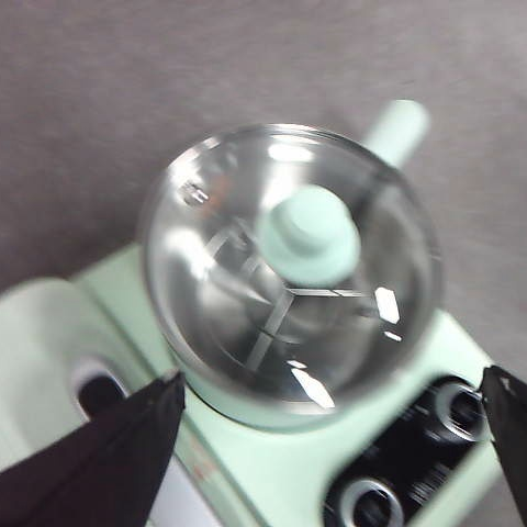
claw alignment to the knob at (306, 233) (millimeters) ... left by 13; up by 7
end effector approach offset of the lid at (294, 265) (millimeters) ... 111
